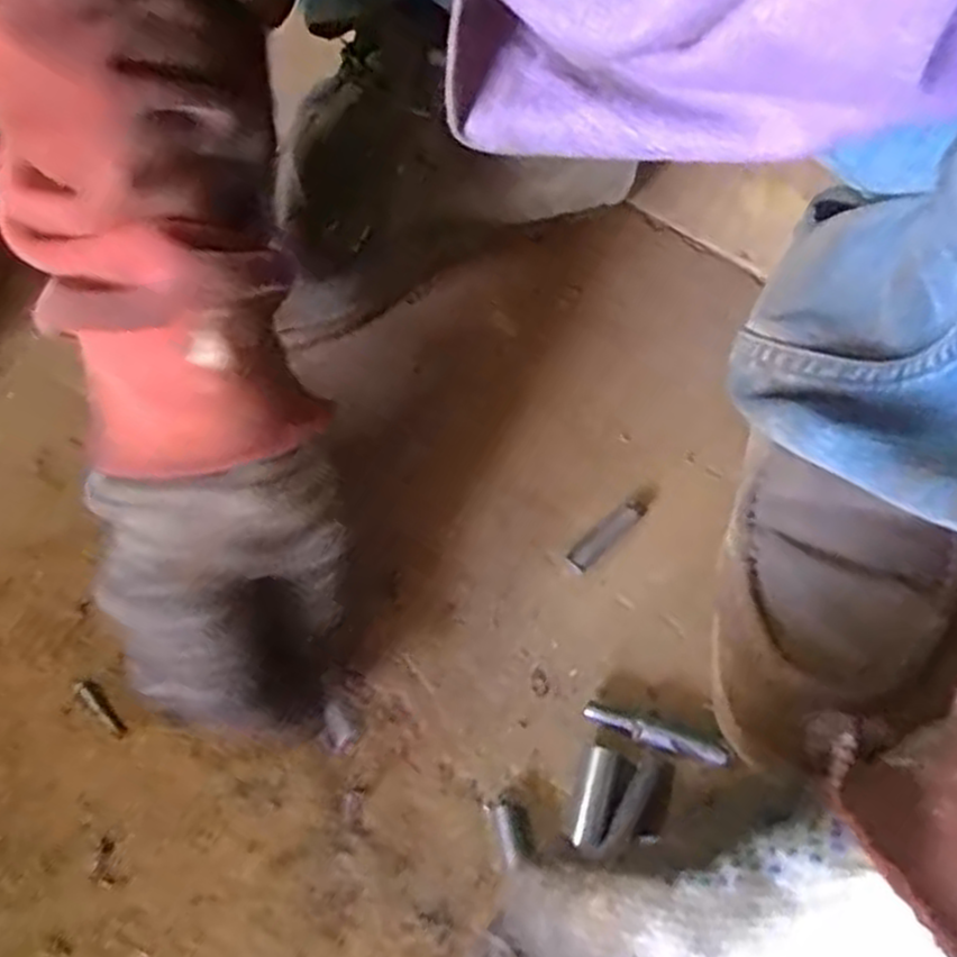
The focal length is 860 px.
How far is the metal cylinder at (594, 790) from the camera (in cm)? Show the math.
Edge pixels: (604, 747), (583, 848)
True size ≈ 4.2 cm
Size in the image = √((604 - 583)² + (848 - 747)²) = 103 px
Distance from the camera = focal length × true size / size in the image = 860 × 4.2 / 103 = 35.1 cm
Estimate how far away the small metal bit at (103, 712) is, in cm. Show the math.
Edge pixels: (78, 681), (124, 736)
True size ≈ 3.0 cm
Size in the image = √((124 - 78)² + (736 - 681)²) = 72 px
Distance from the camera = focal length × true size / size in the image = 860 × 3.0 / 72 = 35.8 cm
